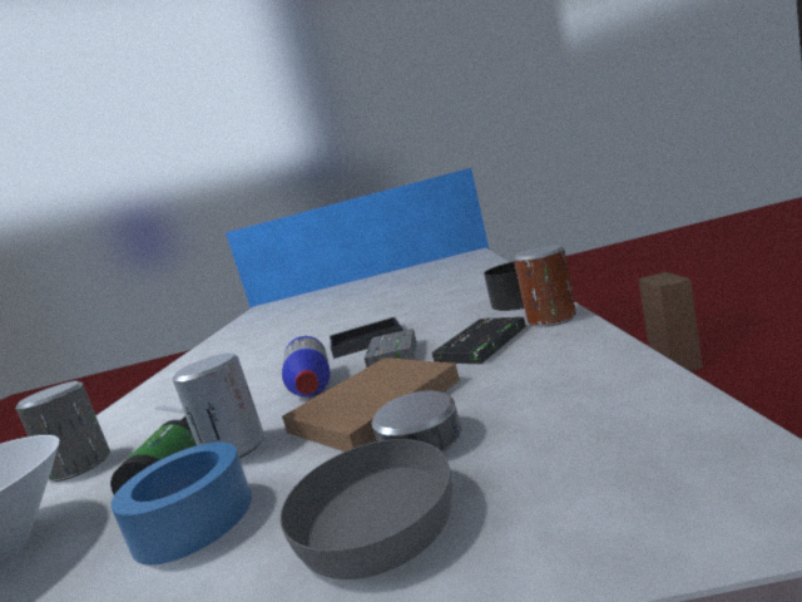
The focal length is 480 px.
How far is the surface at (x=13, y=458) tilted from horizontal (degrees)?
58
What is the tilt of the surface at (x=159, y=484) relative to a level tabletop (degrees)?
90
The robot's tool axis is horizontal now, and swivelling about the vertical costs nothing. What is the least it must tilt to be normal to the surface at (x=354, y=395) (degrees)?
90
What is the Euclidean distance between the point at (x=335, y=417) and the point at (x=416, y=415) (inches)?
5
